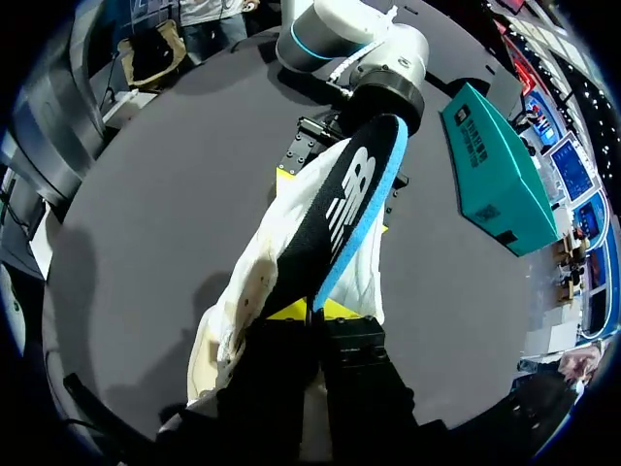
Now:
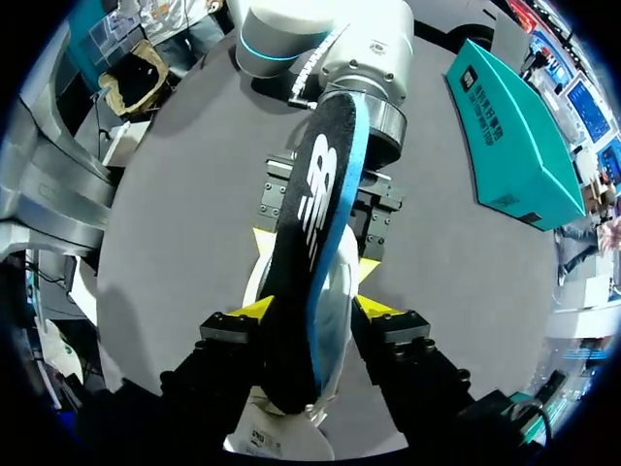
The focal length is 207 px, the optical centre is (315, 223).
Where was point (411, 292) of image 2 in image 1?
[406, 276]
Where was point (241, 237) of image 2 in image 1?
[248, 192]
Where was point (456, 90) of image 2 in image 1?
[449, 124]
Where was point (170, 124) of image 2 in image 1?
[194, 87]
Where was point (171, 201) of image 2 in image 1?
[180, 148]
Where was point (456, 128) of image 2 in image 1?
[446, 154]
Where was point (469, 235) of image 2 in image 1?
[454, 238]
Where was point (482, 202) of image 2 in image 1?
[465, 214]
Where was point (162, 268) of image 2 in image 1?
[150, 210]
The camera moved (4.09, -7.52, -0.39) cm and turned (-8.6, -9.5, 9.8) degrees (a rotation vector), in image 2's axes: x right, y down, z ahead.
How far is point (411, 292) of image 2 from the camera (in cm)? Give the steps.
Same point in image 1: (406, 276)
Lens distortion: too large to triangulate
Depth by eye ≈ 22.1 cm
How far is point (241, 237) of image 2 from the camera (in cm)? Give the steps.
Same point in image 1: (248, 192)
Lens distortion: small
Corrected for the turn = (248, 192) rotated by (8.6, 9.5, -9.8) degrees = (276, 170)
Disparity in y = 170 − 237 = -67 px
Pixels from centre = 170 − 223 = -53 px
Depth = (focal length × move down − pixels from centre × move ahead) / disparity = (207 × (-7.52) − (-53) × (-0.39)) / (-67) = (-1556.64 − 20.67) / (-67) = -1577.31 / (-67) = 23.5 cm
